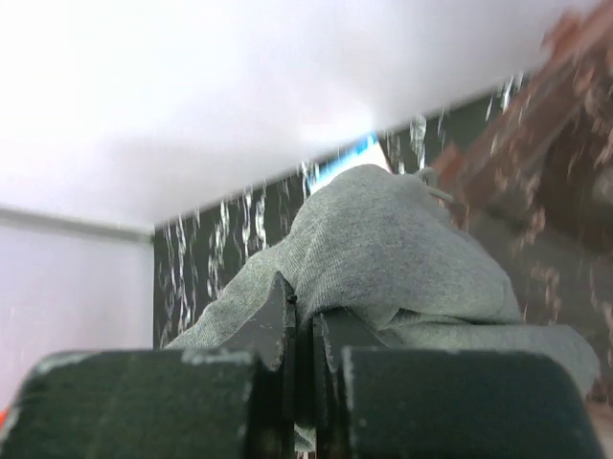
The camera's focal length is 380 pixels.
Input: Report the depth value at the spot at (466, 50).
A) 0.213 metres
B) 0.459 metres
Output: B)
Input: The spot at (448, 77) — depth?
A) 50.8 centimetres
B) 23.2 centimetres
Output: A)
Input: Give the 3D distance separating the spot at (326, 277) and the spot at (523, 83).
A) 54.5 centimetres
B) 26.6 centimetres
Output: A)
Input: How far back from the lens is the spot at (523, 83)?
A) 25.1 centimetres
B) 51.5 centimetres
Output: B)
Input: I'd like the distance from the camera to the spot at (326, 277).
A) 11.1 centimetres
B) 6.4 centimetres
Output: A)
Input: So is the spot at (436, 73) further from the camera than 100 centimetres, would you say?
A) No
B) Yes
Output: A)
